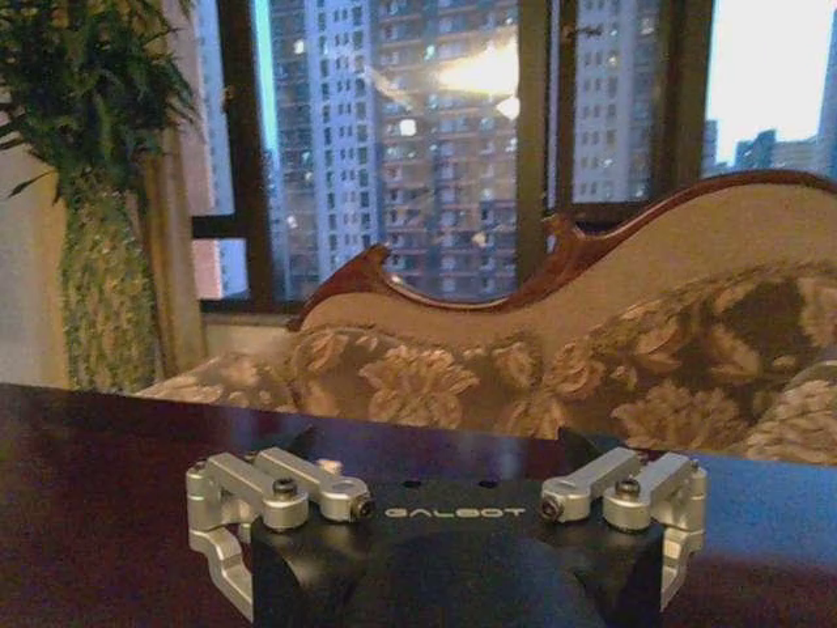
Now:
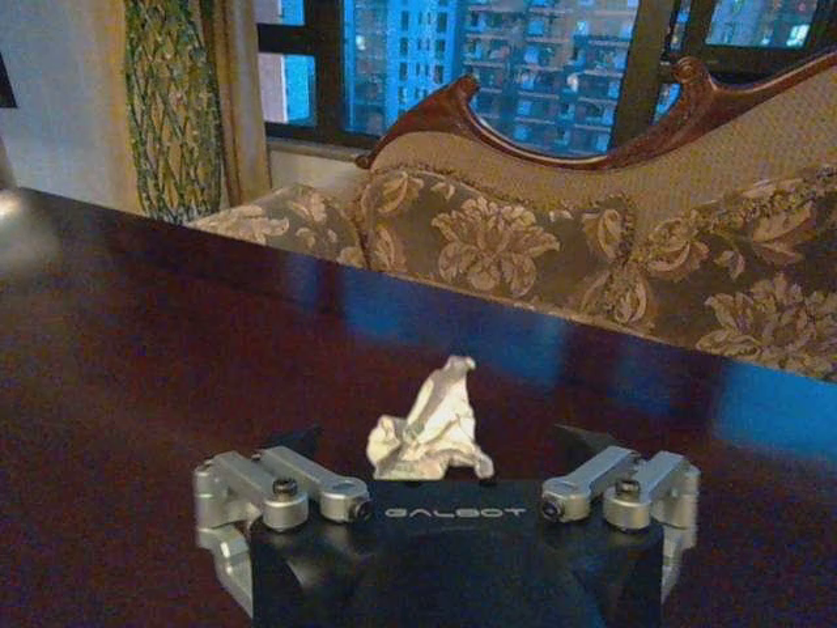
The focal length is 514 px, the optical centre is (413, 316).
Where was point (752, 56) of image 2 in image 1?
[610, 209]
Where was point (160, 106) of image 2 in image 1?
[95, 295]
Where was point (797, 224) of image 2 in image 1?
[668, 336]
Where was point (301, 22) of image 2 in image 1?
[232, 211]
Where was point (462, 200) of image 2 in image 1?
[385, 350]
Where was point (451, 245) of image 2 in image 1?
[380, 392]
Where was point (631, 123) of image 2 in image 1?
[527, 269]
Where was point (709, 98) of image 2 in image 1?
[579, 244]
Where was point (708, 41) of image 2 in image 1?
[574, 199]
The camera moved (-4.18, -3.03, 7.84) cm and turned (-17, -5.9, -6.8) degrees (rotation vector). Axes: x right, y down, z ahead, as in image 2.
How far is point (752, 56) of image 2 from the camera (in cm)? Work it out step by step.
Match in image 1: (610, 209)
Lens distortion: small
Without the rotation = (610, 209) rotated by (17, 5.9, 6.8) degrees = (724, 57)
Parallax in x = 724 - 752 = -28 px
Pixels from centre = 724 - 413 = 311 px
Depth = (focal length * move right - pixels from centre * move ahead) / parallax = (514 * (-4.18) - 311 * 7.84) / (-28) = (-2148.52 - 2438.24) / (-28) = -4586.76 / (-28) = 163.8 cm
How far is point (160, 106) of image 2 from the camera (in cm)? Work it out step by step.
Match in image 1: (95, 295)
Lens distortion: small
Without the rotation = (95, 295) rotated by (17, 5.9, 6.8) degrees = (160, 106)
Parallax in x = 160 - 160 = 0 px, too small to triangulate
Depth by eye ~ 163.6 cm
